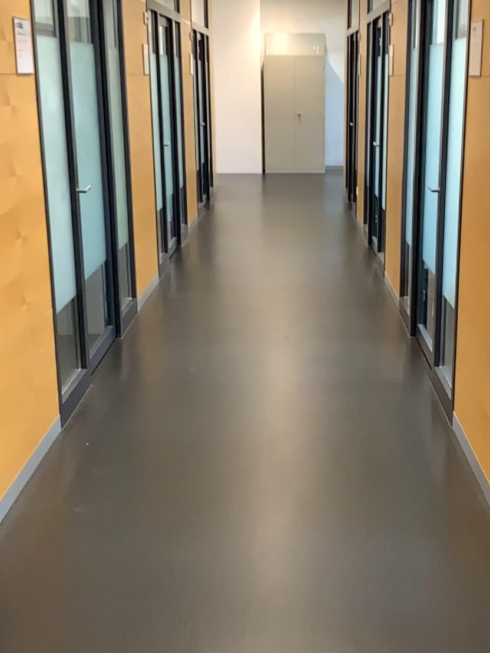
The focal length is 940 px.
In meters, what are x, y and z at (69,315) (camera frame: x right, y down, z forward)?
(-0.84, -0.05, 4.57)

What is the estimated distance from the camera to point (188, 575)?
3045mm

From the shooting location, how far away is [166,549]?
321 centimetres

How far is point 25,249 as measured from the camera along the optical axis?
145 inches

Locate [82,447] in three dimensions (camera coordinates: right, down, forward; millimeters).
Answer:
(-693, 520, 4100)

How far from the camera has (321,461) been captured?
3.87 m

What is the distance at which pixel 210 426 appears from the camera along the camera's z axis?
14.0 ft

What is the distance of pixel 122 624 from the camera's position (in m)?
2.79

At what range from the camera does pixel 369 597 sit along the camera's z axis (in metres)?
2.88

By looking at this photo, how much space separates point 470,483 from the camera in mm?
3643

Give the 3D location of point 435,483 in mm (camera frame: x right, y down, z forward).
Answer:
(749, 616, 3655)

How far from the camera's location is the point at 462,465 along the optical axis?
3.79 meters
